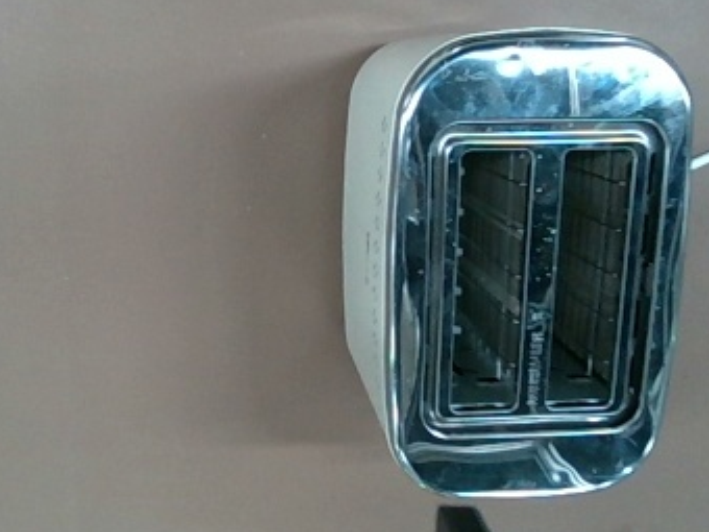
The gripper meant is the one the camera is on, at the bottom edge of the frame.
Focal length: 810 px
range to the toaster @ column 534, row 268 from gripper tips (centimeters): 29.4
